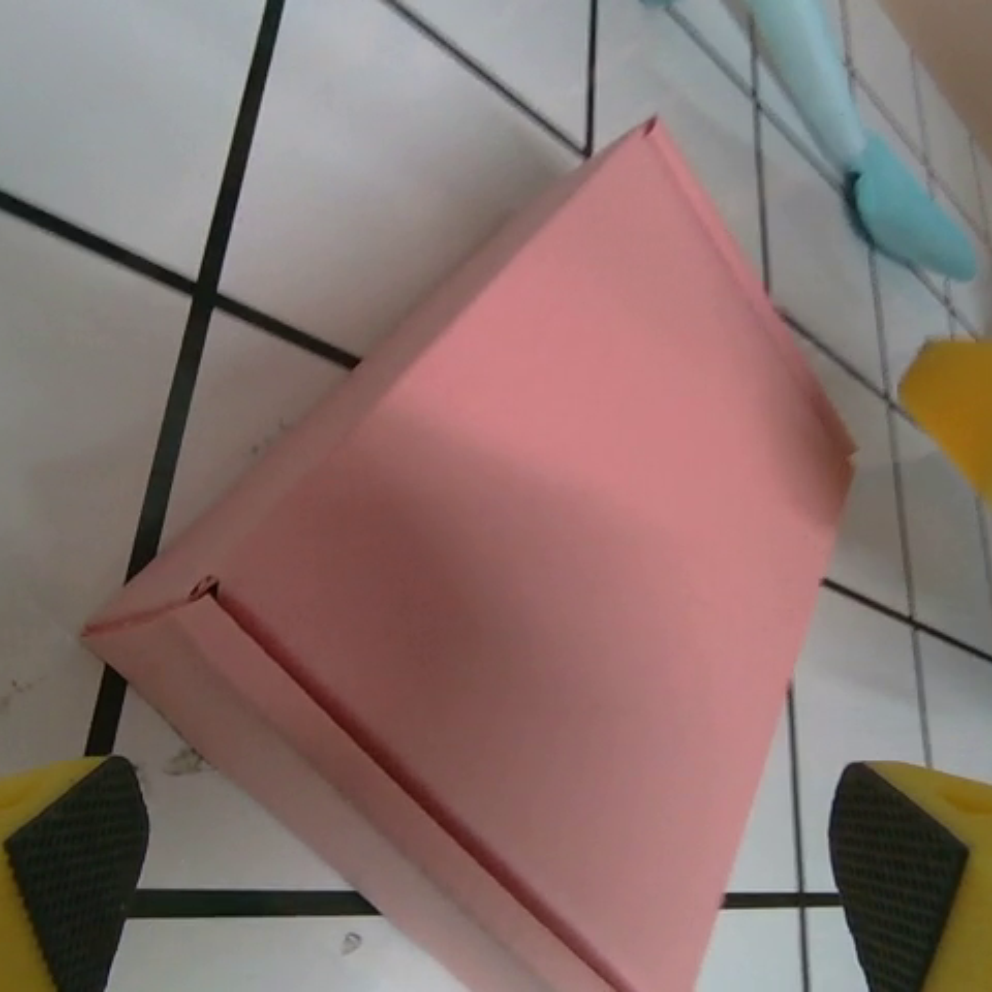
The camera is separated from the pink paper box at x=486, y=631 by twelve centimetres.
